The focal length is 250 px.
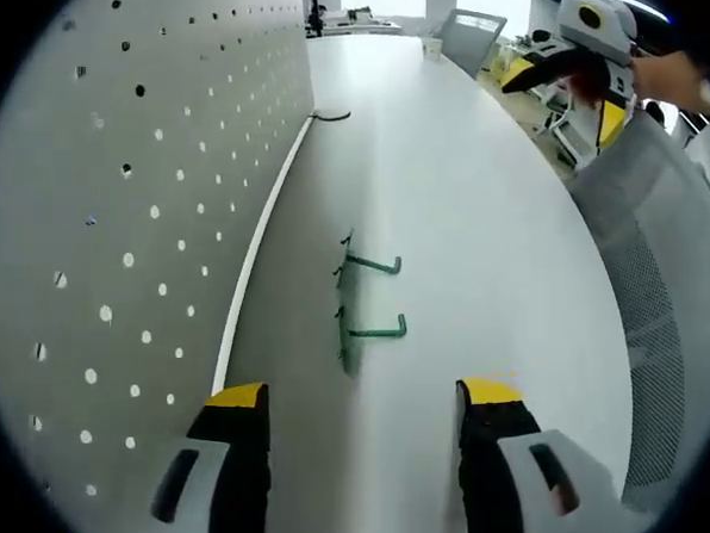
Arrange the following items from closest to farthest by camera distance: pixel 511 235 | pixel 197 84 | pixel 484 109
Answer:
1. pixel 197 84
2. pixel 511 235
3. pixel 484 109

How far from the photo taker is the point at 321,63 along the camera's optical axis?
0.566 metres

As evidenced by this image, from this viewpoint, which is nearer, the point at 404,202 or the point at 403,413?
the point at 403,413

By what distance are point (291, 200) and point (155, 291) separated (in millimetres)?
160

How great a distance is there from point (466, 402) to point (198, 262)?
0.492ft

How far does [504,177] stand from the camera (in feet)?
0.793

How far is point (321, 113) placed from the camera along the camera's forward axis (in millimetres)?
336

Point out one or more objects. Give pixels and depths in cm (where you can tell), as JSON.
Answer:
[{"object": "white table", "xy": [477, 214], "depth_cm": 21.0}, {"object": "black wire hook", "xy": [331, 117]}, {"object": "grey pegboard mounting plate", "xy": [131, 191]}]

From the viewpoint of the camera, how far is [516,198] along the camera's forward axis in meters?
0.222

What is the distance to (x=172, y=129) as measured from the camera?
85 mm

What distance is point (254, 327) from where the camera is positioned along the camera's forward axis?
0.164 metres

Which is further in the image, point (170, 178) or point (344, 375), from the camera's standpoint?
point (344, 375)

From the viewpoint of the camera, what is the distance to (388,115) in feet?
1.060

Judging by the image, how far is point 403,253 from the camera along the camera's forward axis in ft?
0.626

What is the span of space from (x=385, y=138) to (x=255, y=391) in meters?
0.295

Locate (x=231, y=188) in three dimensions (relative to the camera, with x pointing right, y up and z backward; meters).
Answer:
(-0.085, 0.053, -0.154)

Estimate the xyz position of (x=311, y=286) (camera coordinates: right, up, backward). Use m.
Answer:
(-0.031, -0.014, -0.179)

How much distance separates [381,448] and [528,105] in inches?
143.55
